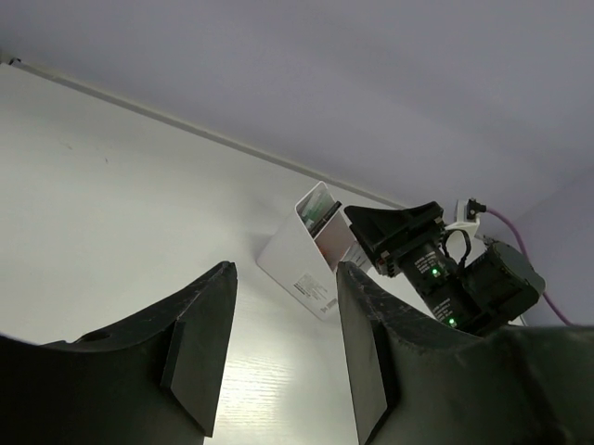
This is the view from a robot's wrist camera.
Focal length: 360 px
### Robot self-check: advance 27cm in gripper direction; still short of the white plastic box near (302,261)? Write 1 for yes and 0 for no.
0

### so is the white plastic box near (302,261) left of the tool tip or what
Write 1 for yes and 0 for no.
0

